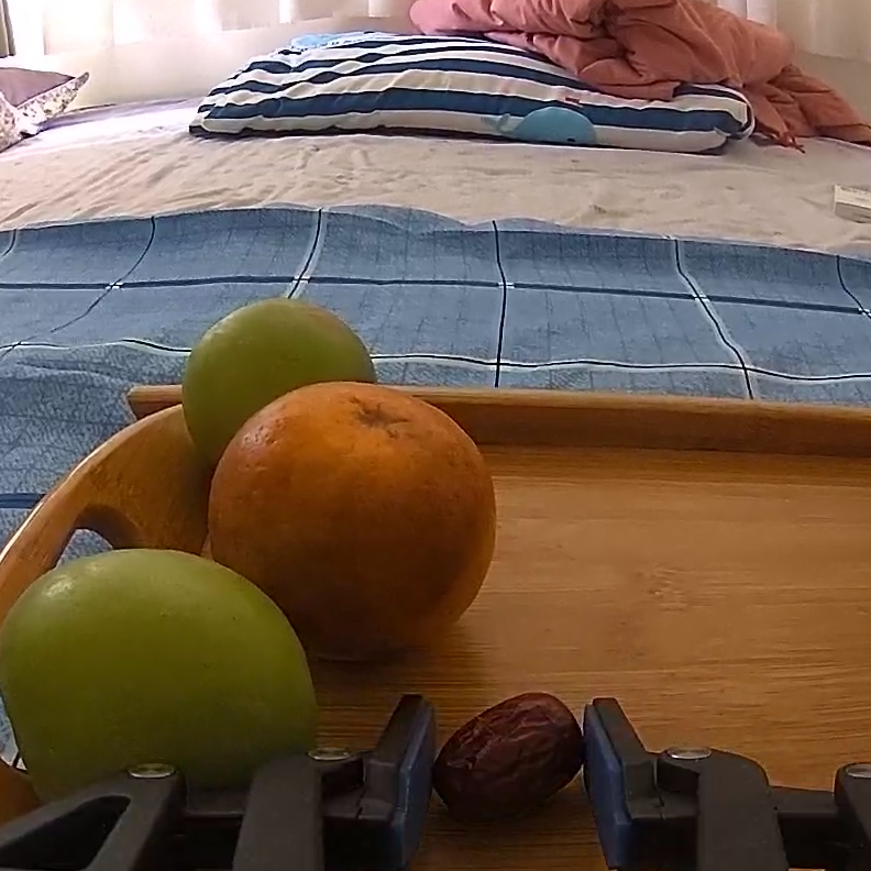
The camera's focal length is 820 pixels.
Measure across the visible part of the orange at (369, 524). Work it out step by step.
Real size ≈ 6.2 cm
Edge pixels: (255, 413), (460, 613)
Size in pixels = sqrt((460 - 255)^2 + (613 - 413)^2) = 286 px
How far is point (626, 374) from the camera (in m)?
0.331
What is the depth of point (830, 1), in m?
1.240
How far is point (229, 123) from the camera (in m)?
0.875
